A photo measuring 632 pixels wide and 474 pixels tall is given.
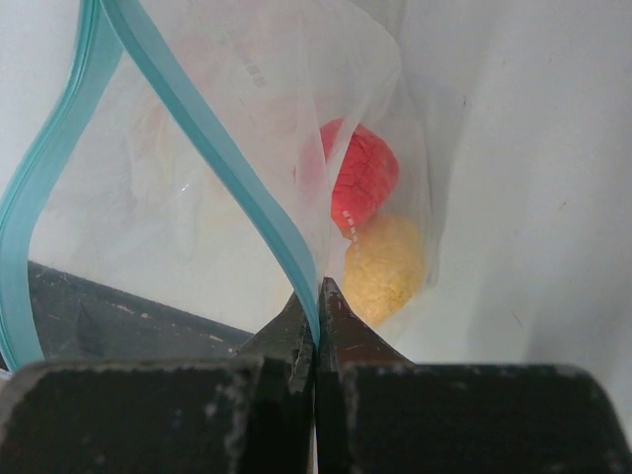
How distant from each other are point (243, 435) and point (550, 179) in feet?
1.099

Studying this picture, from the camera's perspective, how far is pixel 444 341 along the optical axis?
34.6 cm

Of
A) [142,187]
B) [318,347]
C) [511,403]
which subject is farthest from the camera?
[142,187]

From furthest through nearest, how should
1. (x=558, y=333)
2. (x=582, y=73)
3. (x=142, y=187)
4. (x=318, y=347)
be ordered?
(x=142, y=187)
(x=558, y=333)
(x=582, y=73)
(x=318, y=347)

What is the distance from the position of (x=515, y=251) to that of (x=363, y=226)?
0.118 metres

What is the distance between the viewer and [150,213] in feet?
1.328

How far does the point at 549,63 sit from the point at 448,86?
0.070 meters

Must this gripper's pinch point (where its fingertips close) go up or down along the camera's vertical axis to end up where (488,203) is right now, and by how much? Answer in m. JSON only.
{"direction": "up", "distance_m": 0.043}

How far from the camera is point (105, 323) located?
43.4cm

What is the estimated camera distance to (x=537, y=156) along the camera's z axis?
0.310 meters

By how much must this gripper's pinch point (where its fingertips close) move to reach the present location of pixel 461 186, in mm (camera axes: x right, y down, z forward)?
(112, -57, 178)

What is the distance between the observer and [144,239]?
411 mm

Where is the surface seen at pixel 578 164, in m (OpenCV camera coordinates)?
(0.190, -0.052, 0.303)

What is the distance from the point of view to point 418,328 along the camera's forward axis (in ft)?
1.150

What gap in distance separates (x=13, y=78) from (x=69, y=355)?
0.950 ft

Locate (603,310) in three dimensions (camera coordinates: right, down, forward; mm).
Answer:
(214, 55, 310)

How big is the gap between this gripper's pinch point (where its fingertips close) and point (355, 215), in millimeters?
194

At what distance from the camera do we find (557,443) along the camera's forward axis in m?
0.031

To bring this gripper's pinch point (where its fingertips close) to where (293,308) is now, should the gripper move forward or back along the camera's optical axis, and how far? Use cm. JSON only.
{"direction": "back", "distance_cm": 3.6}

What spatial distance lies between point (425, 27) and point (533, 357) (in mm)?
268

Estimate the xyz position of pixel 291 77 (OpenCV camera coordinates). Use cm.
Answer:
(-2.0, -13.0, 34.7)

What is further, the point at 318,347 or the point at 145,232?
the point at 145,232

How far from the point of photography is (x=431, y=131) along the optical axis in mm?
329

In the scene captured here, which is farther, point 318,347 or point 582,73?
point 582,73

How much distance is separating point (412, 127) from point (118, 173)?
27.6cm

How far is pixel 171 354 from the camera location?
1.369 feet

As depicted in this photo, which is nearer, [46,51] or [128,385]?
[128,385]
